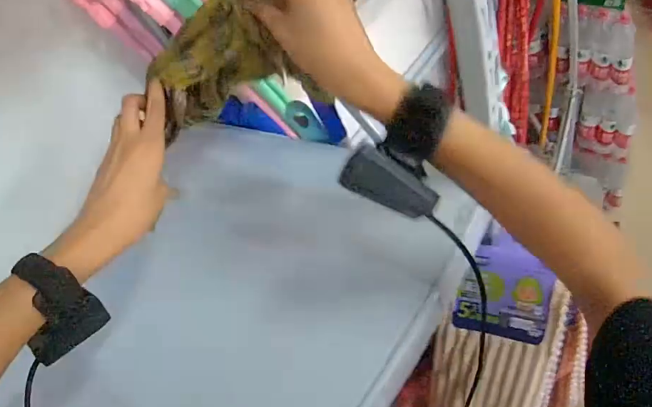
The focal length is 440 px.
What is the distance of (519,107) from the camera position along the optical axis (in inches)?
50.07

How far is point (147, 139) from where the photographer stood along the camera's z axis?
12.95 inches

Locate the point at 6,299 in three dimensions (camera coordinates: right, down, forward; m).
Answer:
(-0.196, 0.062, 0.215)

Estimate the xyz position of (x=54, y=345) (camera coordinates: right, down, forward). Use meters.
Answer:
(-0.191, 0.105, 0.258)

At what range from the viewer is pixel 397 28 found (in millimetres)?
1299

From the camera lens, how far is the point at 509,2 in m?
1.249

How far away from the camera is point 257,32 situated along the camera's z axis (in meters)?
0.346

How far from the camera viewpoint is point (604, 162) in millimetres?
1589

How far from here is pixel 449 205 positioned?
0.409 m

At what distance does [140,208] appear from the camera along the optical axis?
30.9cm

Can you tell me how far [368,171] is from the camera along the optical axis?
30.3 cm

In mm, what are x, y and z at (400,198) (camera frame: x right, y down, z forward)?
(52, -3, 305)

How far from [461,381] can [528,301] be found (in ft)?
0.458
